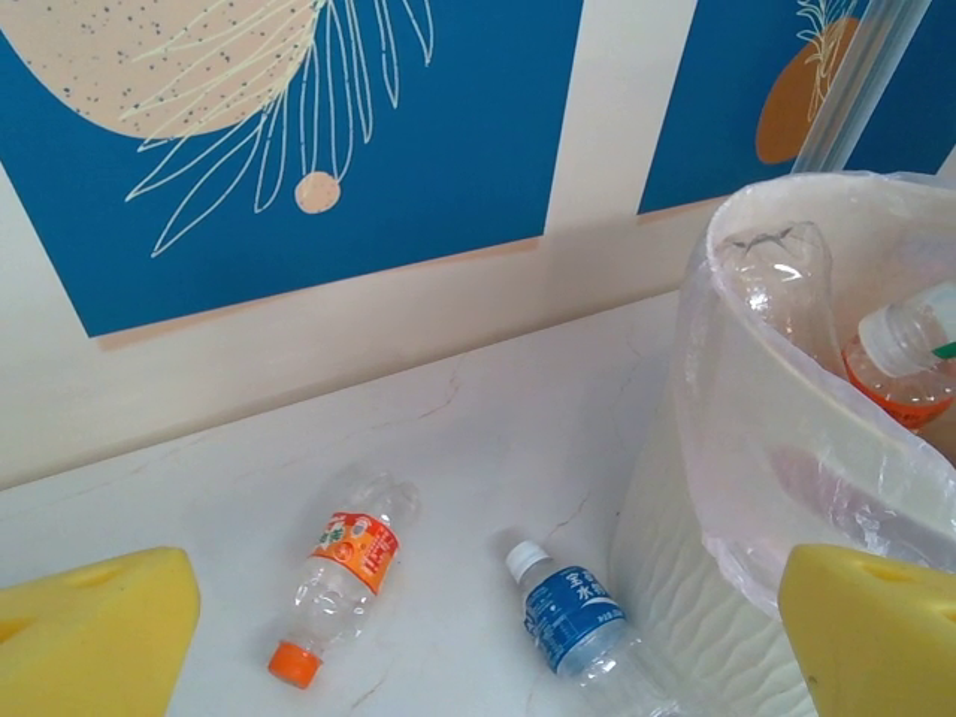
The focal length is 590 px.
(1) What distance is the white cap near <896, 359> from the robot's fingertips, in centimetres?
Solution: 36.1 centimetres
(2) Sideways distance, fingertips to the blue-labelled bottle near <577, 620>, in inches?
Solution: right by 2.4 inches
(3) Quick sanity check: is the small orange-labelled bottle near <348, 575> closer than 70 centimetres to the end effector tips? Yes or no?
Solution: yes
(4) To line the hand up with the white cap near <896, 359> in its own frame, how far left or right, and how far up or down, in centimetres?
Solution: right by 24.9 centimetres / down by 8.1 centimetres
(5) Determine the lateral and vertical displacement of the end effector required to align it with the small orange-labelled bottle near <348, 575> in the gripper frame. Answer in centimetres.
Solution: left by 9.3 centimetres / down by 23.9 centimetres
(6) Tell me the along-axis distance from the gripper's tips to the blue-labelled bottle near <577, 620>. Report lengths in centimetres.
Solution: 20.3 centimetres
